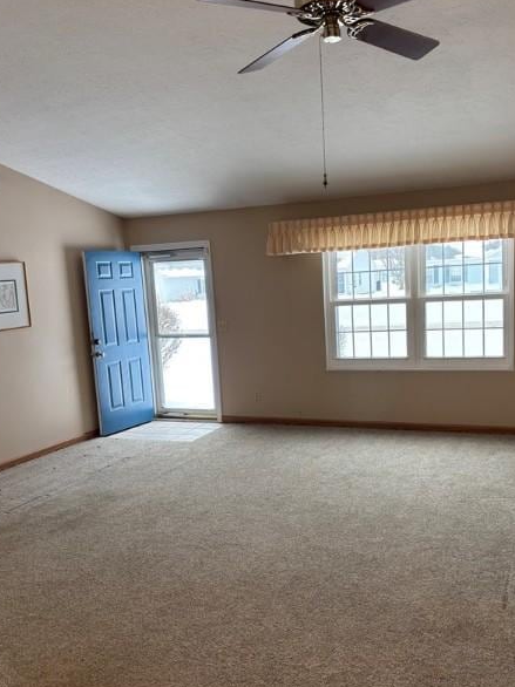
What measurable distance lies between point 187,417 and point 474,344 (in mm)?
3363

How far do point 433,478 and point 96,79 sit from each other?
3.62 meters

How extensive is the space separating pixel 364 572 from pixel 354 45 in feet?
9.72

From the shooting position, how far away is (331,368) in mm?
6624

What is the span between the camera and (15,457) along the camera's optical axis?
5.90 metres

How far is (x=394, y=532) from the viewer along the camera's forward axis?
3793mm

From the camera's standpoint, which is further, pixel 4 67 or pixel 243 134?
pixel 243 134

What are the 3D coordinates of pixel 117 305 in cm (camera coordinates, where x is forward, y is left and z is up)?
(705, 150, 40)

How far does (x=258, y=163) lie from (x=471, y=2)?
2635 mm

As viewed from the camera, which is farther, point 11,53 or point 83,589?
point 11,53

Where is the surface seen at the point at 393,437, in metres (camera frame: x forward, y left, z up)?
(6.04, -1.29, -0.90)

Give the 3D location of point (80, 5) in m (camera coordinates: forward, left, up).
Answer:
(3.55, 0.93, 1.77)

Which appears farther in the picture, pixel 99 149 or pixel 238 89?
pixel 99 149

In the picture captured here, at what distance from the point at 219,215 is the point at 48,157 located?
192 cm

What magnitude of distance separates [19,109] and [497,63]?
327 centimetres

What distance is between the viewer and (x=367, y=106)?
4.56m

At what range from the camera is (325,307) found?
6583 millimetres

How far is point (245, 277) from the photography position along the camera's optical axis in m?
6.93

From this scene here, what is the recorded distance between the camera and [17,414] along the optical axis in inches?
233

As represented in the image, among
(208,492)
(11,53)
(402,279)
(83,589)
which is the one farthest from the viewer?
(402,279)

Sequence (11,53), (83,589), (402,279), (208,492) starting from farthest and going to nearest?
(402,279) > (208,492) > (11,53) > (83,589)

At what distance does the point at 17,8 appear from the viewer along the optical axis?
11.8ft

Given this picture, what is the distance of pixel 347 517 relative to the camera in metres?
4.09
